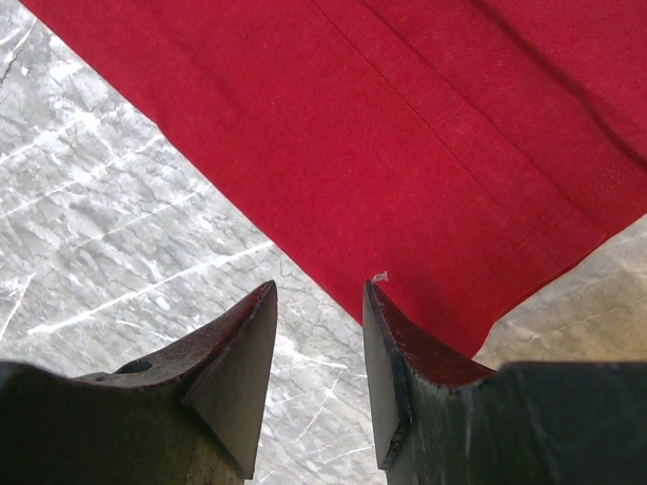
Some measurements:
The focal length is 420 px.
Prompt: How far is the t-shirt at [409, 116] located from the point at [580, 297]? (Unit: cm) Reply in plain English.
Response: From the t-shirt at [409, 116] to the point at [580, 297] it is 12.2 cm.

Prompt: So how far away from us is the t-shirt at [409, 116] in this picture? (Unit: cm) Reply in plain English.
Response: In this image, the depth of the t-shirt at [409, 116] is roughly 19.1 cm.

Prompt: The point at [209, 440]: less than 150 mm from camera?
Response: Yes

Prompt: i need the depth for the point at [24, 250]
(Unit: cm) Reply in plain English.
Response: The camera sees the point at [24, 250] at a depth of 27.2 cm.

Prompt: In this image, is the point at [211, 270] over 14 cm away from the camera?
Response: Yes

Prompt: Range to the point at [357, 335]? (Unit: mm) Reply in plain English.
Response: The depth of the point at [357, 335] is 234 mm.

